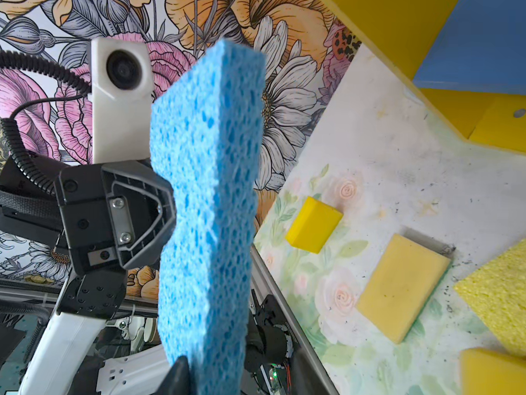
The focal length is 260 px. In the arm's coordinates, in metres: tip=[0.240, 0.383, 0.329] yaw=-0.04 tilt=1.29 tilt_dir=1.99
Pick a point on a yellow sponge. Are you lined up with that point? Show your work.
Yellow sponge: pixel (318, 219)
Going straight down, the gripper lands at: (507, 383)
Error right in the picture ≈ -0.151 m
Error up in the picture ≈ 0.232 m
Picture right, in the arm's axes = (cos(yaw), sin(yaw)) = (cos(-0.04), sin(-0.04)) = (0.999, -0.040)
Picture up, in the arm's axes = (-sin(yaw), cos(yaw)) = (0.040, 0.999)
Move = error right × picture right + error up × picture up = -0.151 × (0.999, -0.040) + 0.232 × (0.040, 0.999) = (-0.142, 0.238) m
Target = tip + move = (0.240, 0.383) + (-0.142, 0.238) = (0.098, 0.621) m
Length of the move = √((-0.142)² + 0.238²) = 0.277 m
Lined up (within 0.02 m)? 0.277 ≥ 0.02, so no
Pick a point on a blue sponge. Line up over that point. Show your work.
Blue sponge: pixel (206, 115)
Going straight down, the gripper lands at: (507, 383)
Error right in the picture ≈ 0.043 m (measured parallel to the ground, though from here the point appears left of the landing spot)
Error up in the picture ≈ 0.059 m
Picture right, in the arm's axes = (cos(yaw), sin(yaw)) = (cos(-0.04), sin(-0.04)) = (0.999, -0.040)
Picture up, in the arm's axes = (-sin(yaw), cos(yaw)) = (0.040, 0.999)
Move = error right × picture right + error up × picture up = 0.043 × (0.999, -0.040) + 0.059 × (0.040, 0.999) = (0.045, 0.057) m
Target = tip + move = (0.240, 0.383) + (0.045, 0.057) = (0.285, 0.440) m
Length of the move = √(0.045² + 0.057²) = 0.073 m
Already lined up (within 0.02 m)? 0.073 ≥ 0.02, so no
